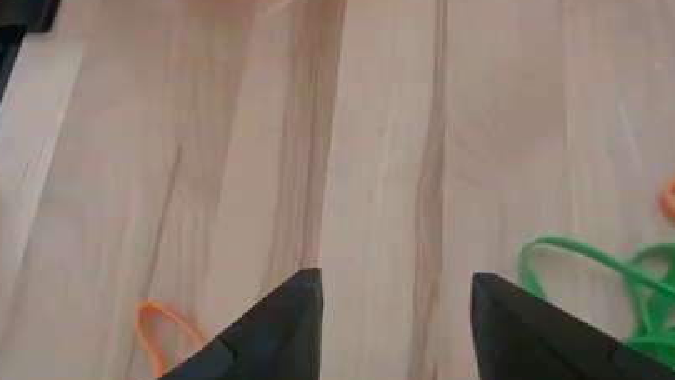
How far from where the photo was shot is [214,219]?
0.747 ft

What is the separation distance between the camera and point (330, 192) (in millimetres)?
219

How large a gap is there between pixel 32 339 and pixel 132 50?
14.4 cm

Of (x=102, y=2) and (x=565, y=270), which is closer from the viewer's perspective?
(x=565, y=270)

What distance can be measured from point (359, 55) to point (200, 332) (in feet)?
0.440

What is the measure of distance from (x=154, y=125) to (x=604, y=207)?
19.5 cm

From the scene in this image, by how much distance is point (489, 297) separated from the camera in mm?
93

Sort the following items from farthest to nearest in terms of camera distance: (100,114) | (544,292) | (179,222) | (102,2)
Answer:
(102,2), (100,114), (179,222), (544,292)

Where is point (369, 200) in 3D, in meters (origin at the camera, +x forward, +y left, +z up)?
(0.214, -0.013, -0.004)

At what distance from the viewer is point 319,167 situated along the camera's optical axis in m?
0.224

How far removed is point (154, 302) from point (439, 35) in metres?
0.163

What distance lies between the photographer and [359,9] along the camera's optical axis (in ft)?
0.820

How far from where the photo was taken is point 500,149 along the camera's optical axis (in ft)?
0.681

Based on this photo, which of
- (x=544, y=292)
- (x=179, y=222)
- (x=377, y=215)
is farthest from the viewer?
(x=179, y=222)

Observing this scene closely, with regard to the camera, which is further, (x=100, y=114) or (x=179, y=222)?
(x=100, y=114)

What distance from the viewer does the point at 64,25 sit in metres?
0.295

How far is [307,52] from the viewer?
0.248 m

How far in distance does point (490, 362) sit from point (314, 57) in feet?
0.594

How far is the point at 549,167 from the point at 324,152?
8.9 centimetres

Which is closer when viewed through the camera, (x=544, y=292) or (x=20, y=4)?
(x=544, y=292)

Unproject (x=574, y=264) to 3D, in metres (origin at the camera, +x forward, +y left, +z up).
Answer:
(0.185, -0.082, -0.026)

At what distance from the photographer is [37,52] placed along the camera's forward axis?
0.293 m

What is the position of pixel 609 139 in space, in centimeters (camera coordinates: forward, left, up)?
(19.8, -10.1, 1.9)
